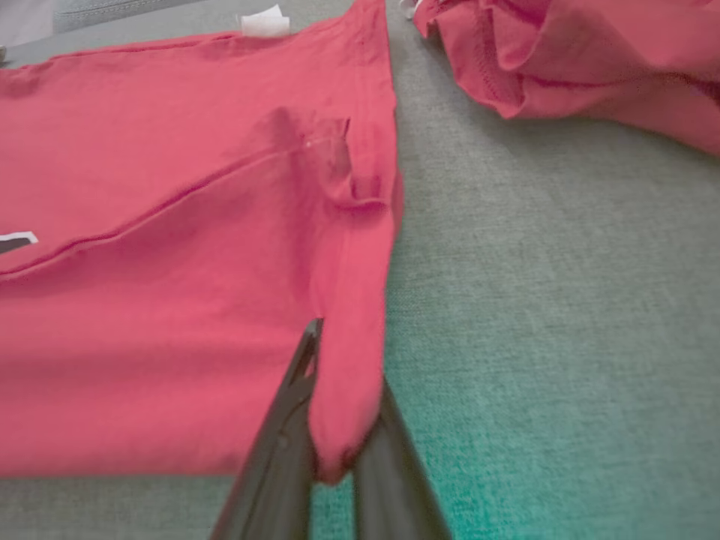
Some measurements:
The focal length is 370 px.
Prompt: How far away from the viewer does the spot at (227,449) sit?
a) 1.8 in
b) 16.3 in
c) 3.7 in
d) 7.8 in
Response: c

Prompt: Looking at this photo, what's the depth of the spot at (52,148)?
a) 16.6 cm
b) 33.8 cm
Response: a

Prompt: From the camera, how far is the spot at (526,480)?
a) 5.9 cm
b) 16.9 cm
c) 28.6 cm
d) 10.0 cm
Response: d

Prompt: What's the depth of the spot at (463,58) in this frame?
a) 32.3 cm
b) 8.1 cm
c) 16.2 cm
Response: c

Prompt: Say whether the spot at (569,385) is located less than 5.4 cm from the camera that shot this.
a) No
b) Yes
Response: a

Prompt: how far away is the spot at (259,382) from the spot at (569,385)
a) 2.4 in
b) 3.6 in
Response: b

